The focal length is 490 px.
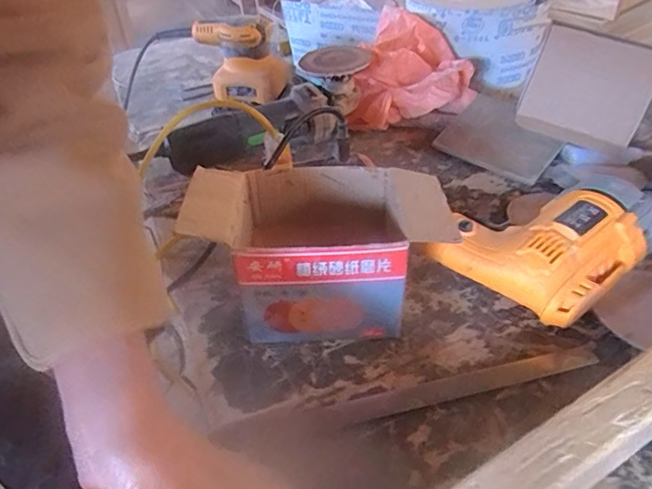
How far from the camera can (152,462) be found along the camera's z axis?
0.213 metres

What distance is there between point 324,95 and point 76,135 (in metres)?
0.414

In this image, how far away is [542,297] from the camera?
15.54 inches

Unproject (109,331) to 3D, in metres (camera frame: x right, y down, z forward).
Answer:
(-0.106, 0.043, 0.239)

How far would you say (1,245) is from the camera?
0.252 meters

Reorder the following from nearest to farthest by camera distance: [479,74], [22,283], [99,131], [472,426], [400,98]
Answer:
[22,283] < [99,131] < [472,426] < [400,98] < [479,74]

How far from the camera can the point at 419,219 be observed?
376 mm

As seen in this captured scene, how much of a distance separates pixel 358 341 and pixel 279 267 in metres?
0.102

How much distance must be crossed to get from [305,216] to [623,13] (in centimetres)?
114.4

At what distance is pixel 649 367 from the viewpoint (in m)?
0.299

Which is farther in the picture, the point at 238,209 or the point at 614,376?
the point at 238,209

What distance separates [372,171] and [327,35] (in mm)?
471

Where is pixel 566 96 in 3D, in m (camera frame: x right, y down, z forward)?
(0.316, -0.194, 0.646)

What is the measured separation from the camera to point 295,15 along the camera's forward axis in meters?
0.823

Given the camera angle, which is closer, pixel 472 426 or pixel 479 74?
pixel 472 426

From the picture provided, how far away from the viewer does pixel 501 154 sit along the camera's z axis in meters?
0.601

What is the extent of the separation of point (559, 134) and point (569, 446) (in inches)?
16.39

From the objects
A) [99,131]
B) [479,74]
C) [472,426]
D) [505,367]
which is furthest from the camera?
[479,74]

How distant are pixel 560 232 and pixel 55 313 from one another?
1.213 feet

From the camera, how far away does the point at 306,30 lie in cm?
83.0

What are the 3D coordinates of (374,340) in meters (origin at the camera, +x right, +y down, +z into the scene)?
(0.040, 0.080, 0.408)

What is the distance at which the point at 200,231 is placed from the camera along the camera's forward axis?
0.353 m
